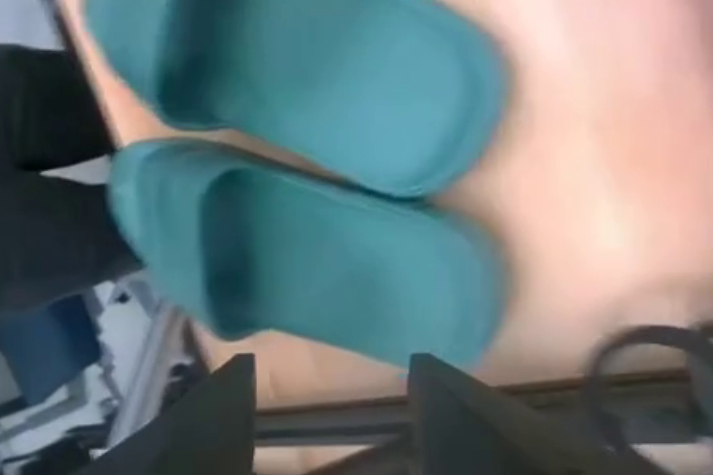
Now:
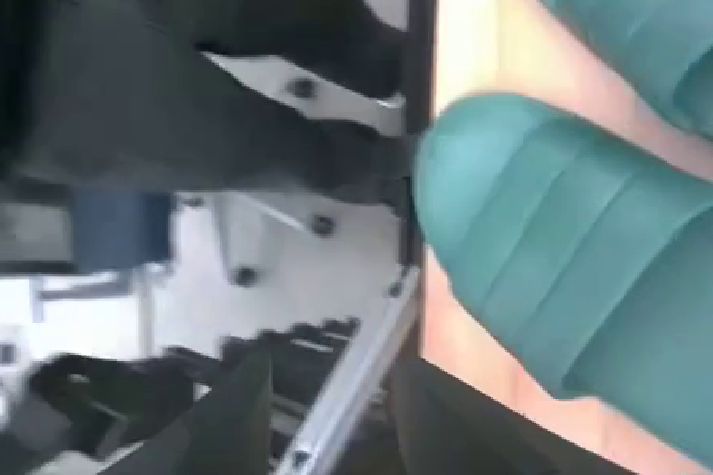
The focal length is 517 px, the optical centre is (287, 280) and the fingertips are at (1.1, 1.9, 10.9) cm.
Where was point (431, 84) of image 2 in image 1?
[114, 147]
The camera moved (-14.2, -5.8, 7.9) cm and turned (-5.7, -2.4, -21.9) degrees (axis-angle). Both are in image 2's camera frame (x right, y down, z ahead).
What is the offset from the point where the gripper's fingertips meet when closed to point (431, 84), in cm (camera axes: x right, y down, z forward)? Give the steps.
Match in image 1: (114, 147)
Lens distortion: small
Without the rotation = (114, 147) rotated by (5.7, 2.4, 21.9) degrees = (205, 40)
Disparity in x = 205 − 431 = -226 px
Pixels from centre = 205 − 287 = -82 px
Depth = (focal length × move right − pixels from centre × move ahead) ÷ disparity = (517 × (-14.2) − (-82) × 7.9) ÷ (-226) = (-7341.4 − (-647.8)) ÷ (-226) = -6693.6 ÷ (-226) = 29.6 cm
Right of the camera = (x − centre x) × depth ÷ focal length = (431 − 287) × 29.6 ÷ 517 = 8.2 cm
Down from the camera = (y − centre y) × depth ÷ focal length = (84 − 280) × 29.6 ÷ 517 = -11.2 cm
From the fingertips = (right, down, depth) − fingertips = (8.2, -11.2, 29.6) − (1.1, 1.9, 10.9) = (7.1, -13.1, 18.7) cm
Would the fingertips close on that exact spot? no
